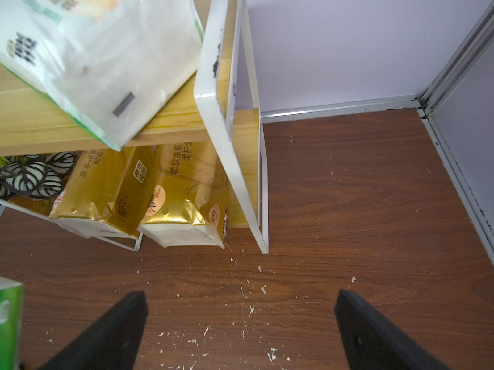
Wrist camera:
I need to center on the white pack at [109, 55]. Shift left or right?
Left.
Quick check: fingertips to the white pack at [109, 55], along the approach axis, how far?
About 0.046m.
